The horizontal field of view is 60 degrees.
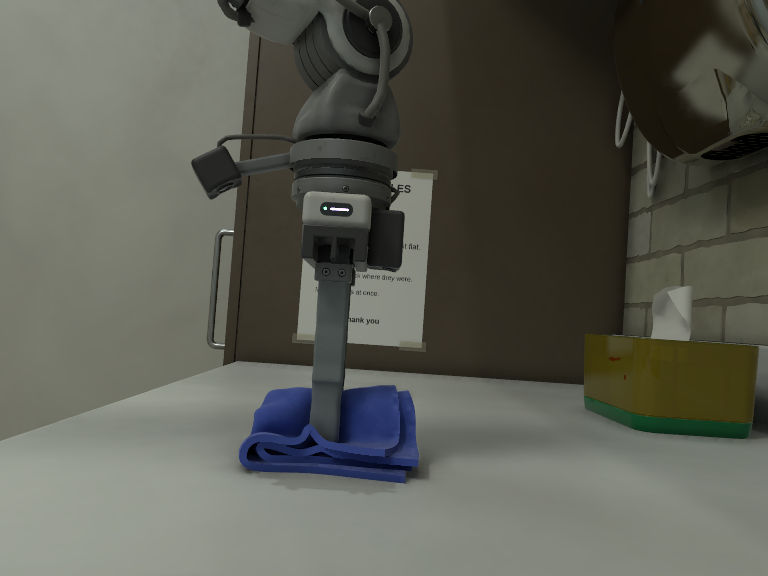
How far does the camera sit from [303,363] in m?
1.107

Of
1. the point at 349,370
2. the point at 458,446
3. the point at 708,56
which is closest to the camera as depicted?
the point at 458,446

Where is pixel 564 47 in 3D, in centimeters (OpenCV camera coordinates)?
(31.2, -41.5, 114.1)

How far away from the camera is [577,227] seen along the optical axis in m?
1.128

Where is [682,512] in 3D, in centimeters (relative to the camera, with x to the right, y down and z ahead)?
(15.4, 11.6, 34.0)

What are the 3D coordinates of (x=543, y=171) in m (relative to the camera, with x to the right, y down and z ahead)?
(0.273, -0.199, 1.130)

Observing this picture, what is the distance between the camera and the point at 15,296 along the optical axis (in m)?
1.703

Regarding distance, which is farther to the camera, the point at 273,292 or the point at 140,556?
the point at 273,292

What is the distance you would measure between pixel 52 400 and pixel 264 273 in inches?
36.46

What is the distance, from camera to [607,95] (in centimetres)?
113.9

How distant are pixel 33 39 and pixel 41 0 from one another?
106 millimetres

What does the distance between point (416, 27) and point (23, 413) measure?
4.470 ft

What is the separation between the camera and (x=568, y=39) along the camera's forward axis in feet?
3.745

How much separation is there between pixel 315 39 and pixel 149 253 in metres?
1.432

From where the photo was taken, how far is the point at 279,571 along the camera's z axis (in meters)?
0.226

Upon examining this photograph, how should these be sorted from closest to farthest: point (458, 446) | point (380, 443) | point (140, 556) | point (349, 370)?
point (140, 556) < point (380, 443) < point (458, 446) < point (349, 370)

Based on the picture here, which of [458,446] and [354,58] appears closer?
[354,58]

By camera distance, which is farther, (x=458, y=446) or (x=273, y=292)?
(x=273, y=292)

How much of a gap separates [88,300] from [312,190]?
1.497 metres

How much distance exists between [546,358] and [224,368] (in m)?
0.530

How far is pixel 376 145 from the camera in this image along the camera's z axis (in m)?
0.399

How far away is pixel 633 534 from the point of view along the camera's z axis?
0.973 feet

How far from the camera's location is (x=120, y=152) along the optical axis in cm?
172.6
